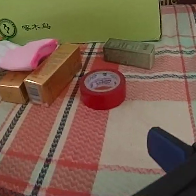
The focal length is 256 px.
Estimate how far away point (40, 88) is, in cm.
25.2
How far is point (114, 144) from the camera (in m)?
0.203
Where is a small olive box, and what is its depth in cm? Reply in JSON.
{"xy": [129, 52], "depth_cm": 29.2}
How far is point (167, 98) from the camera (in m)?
0.238
